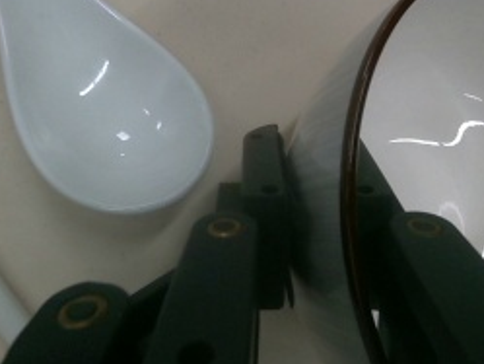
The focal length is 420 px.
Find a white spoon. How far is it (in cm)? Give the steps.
Location: (109, 106)
Edge pixels: (10, 104), (108, 6)
Span in the image = sqrt((108 - 10)**2 + (104 - 6)**2) = 139 px
True span ~ 3.7 cm
Depth = focal length * true span / span in the image = 420 * 3.7 / 139 = 11.2 cm
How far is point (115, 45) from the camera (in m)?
0.12
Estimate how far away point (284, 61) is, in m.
0.14
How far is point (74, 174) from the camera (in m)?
0.10
